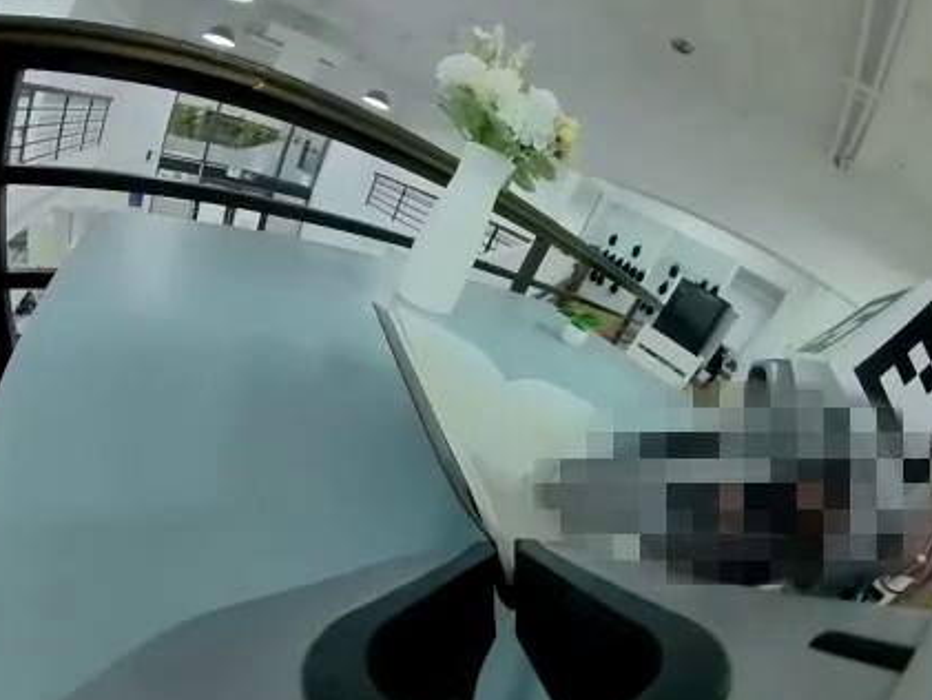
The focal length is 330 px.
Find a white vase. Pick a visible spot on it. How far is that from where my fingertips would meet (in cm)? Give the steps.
Where the fingertips would meet: at (522, 533), depth ≈ 11.0 cm
White vase: at (446, 240), depth ≈ 43.7 cm
Ahead = object depth - fingertip depth = 43.7 - 11.0 = 32.7 cm
Right of the fingertips ≈ -8.1 cm
Down from the fingertips ≈ -24.3 cm
Distance = sqrt(ahead^2 + right^2 + down^2) = sqrt(32.7^2 + (-8.1)^2 + (-24.3)^2) = 41.5 cm
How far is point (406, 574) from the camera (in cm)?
7.9
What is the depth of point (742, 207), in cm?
292.8
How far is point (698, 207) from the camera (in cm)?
321.2
